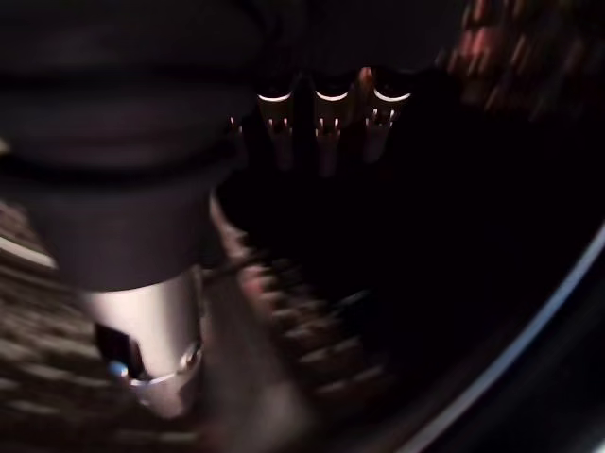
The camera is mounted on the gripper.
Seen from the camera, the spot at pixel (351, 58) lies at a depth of 69 mm.
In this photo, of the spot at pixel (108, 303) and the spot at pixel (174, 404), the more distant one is the spot at pixel (174, 404).
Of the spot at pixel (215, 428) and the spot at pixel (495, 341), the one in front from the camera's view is the spot at pixel (495, 341).
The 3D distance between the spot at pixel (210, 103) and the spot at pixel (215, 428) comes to 152 mm.
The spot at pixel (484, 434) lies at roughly 106 mm from the camera.
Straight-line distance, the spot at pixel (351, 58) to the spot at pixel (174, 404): 110 mm.
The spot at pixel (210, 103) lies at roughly 54 mm from the camera.
